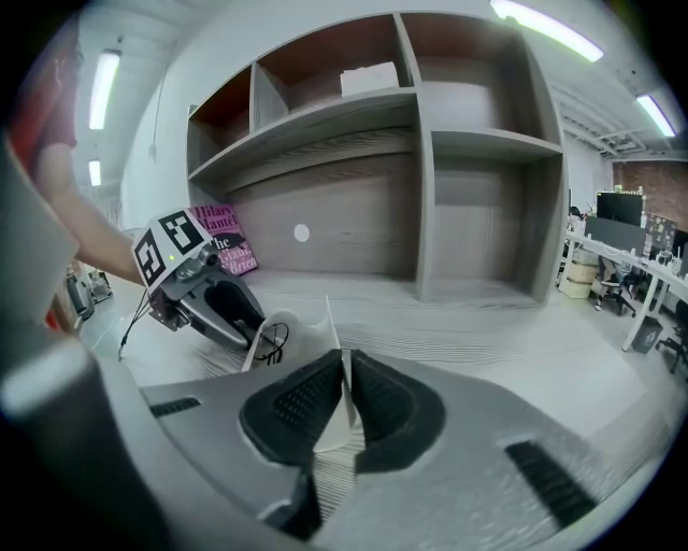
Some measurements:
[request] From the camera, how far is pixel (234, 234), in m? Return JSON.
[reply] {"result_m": 0.468}
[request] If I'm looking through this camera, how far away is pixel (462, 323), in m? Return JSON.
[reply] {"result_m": 0.207}
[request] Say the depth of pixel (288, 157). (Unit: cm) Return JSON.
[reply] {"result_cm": 35.3}
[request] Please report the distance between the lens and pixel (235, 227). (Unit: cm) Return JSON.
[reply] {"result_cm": 47.5}
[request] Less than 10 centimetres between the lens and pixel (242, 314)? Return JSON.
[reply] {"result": false}
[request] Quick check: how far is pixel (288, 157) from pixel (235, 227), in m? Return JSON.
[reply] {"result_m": 0.293}
